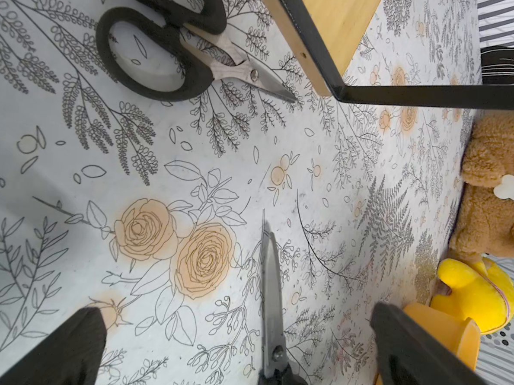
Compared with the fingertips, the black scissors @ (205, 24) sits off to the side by one centimetre left.
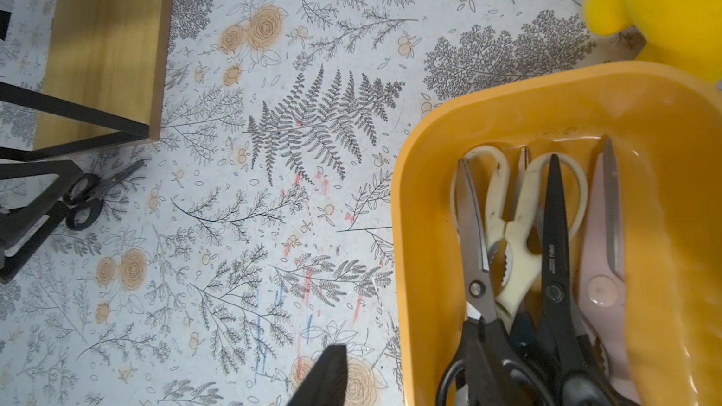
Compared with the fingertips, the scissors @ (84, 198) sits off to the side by thirty-six centimetres left.
